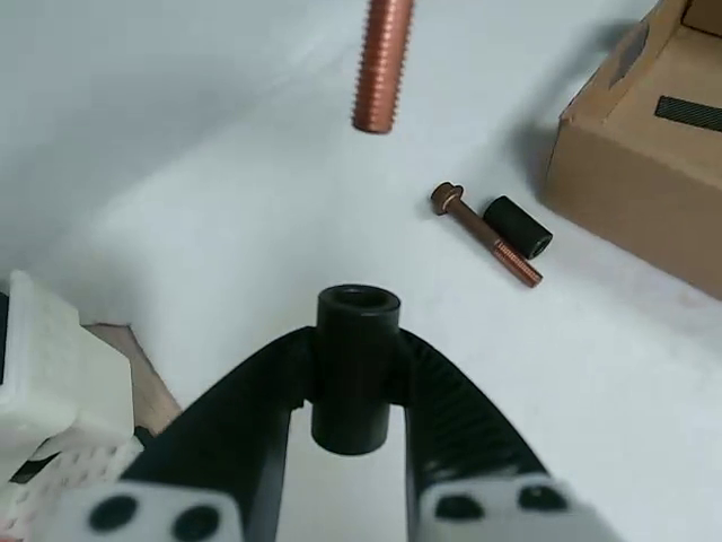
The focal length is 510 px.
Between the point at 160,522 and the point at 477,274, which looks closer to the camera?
the point at 160,522

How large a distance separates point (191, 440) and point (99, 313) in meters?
0.232

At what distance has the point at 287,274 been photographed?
287 mm

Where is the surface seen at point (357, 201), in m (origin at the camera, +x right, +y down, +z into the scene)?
(-0.009, -0.042, 0.305)

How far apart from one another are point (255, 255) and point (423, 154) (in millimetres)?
121

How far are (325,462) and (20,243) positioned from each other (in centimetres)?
23.7

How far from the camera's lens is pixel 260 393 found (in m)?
0.106

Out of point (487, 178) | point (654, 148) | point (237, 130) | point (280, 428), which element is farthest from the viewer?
point (237, 130)

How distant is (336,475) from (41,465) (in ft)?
0.433

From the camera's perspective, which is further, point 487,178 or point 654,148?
point 487,178

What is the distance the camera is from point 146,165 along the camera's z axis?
33.7cm

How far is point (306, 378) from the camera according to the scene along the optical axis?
124 mm

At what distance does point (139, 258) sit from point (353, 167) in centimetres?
13.9

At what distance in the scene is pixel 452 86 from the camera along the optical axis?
34.2 centimetres

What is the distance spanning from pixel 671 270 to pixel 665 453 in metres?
0.092

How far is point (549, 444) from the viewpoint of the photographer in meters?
0.229

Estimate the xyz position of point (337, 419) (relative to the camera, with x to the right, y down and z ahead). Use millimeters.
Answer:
(-9, 38, 129)

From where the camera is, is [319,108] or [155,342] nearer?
[155,342]

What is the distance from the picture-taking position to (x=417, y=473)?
8.5cm

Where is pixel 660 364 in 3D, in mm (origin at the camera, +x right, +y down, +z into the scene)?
(136, 44, 241)

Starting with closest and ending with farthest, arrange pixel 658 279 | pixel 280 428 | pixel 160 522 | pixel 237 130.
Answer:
pixel 160 522 → pixel 280 428 → pixel 658 279 → pixel 237 130

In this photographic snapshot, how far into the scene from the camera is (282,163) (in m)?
0.326

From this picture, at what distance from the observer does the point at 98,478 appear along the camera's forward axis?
8.70 inches
